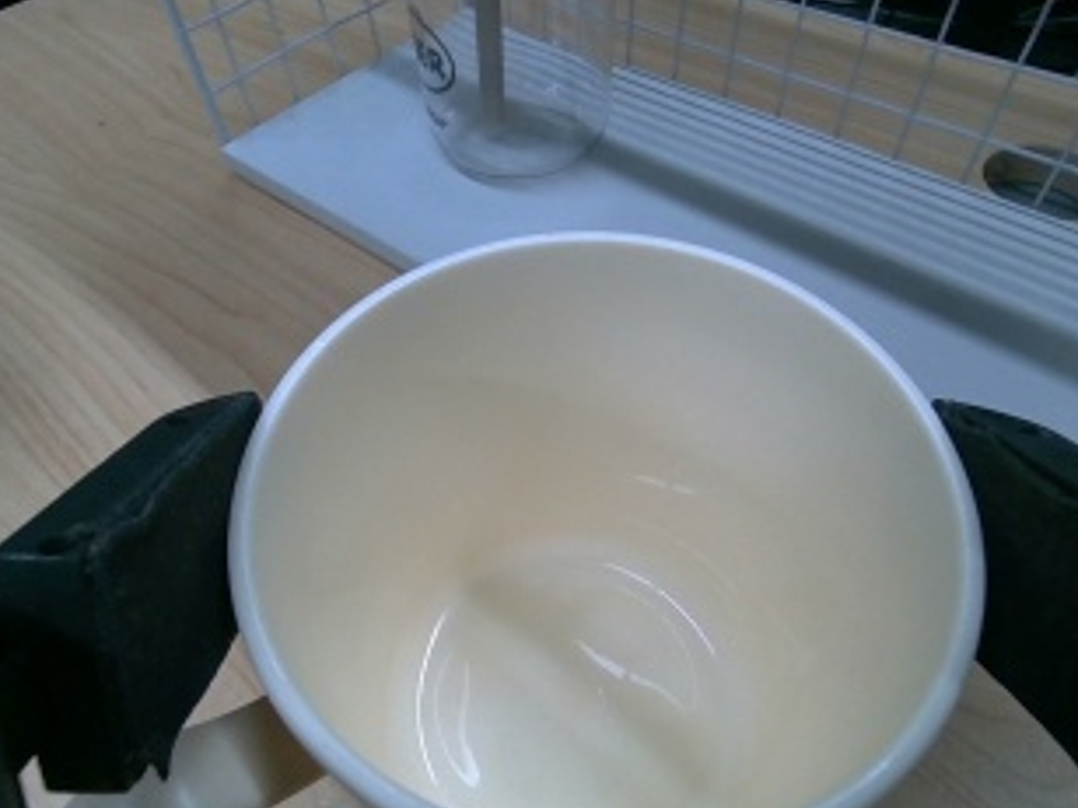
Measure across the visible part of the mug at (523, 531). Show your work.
Actual size ≈ 8.1 cm
Edge pixels: (232, 531), (978, 531)
Size in pixels = 978 - 232 = 746 px
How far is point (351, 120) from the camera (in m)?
0.329
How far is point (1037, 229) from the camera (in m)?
0.260
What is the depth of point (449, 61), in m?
0.253
